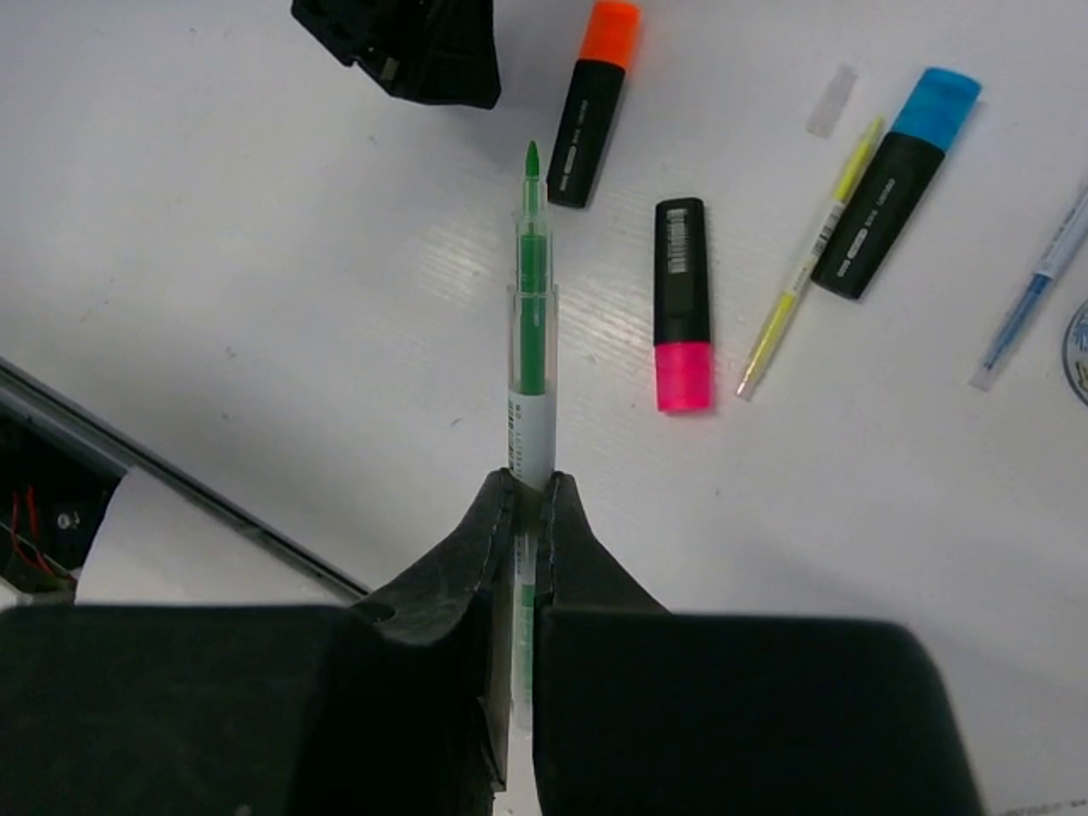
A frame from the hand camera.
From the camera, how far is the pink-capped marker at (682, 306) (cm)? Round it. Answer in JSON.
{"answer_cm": 32}
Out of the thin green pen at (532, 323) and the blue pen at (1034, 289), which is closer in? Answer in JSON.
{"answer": "thin green pen"}
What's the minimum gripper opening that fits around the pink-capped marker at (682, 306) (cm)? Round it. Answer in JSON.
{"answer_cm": 3}
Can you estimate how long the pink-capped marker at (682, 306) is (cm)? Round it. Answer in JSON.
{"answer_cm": 11}
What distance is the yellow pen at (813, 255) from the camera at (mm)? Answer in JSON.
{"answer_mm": 313}
